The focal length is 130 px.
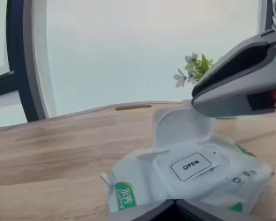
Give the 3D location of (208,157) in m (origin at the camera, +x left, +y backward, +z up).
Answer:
(-0.077, -0.127, -0.052)

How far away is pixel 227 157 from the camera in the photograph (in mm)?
124

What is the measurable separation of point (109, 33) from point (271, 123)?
2.779 ft

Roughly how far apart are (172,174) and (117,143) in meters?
0.154

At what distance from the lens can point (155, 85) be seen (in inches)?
33.37

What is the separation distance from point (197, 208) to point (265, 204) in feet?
0.387

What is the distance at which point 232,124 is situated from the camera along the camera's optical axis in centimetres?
29.7

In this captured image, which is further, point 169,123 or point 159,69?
point 159,69

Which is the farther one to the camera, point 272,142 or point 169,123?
point 272,142

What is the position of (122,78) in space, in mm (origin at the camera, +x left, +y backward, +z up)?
(89, -803, 185)

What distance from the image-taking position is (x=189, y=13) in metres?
0.725

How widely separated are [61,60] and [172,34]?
635mm

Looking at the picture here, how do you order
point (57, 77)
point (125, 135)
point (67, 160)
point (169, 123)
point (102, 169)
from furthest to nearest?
point (57, 77)
point (125, 135)
point (67, 160)
point (102, 169)
point (169, 123)

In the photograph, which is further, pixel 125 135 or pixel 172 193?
pixel 125 135

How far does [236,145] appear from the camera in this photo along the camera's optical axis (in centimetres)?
15.1

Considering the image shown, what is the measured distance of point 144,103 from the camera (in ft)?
1.648

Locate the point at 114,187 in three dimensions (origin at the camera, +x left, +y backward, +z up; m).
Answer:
(0.026, -0.118, -0.072)

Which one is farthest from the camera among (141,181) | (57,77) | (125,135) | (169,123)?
(57,77)

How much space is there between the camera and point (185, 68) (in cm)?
38.5

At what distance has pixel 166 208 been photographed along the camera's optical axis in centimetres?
7.8

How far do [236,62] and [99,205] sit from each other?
22.3 centimetres

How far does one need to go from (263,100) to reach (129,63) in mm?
771

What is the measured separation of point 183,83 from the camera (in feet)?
1.360
